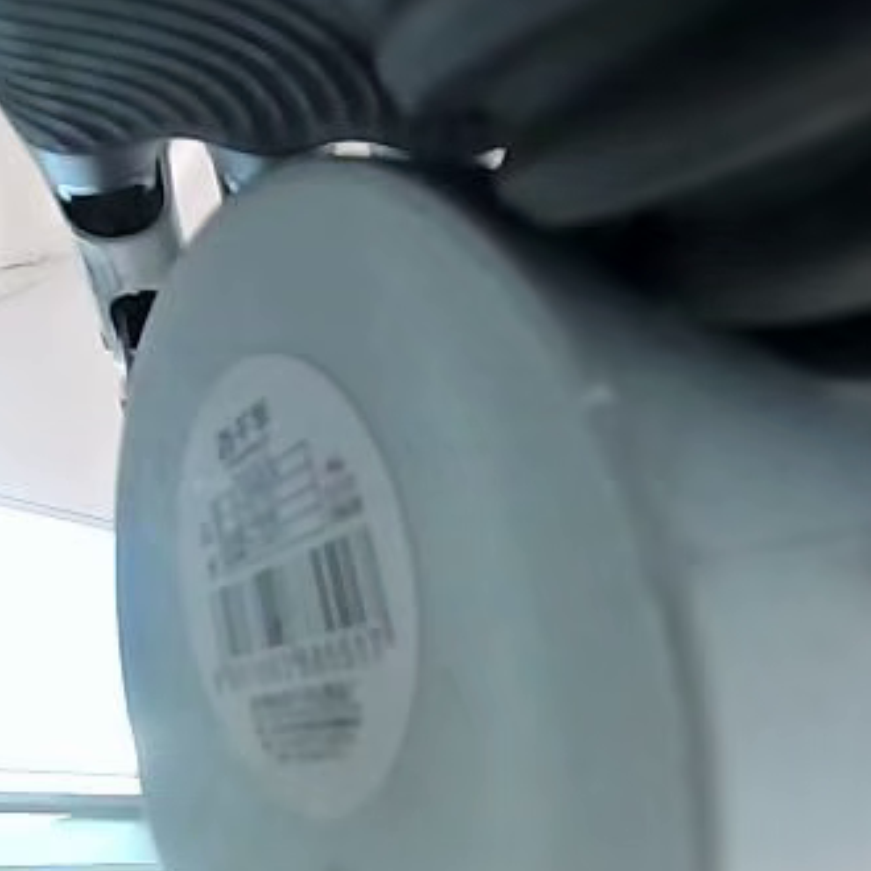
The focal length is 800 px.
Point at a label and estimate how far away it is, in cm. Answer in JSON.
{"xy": [294, 537], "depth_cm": 7.9}
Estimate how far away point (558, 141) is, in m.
0.062
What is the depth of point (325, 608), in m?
0.076
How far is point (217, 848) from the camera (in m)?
0.090
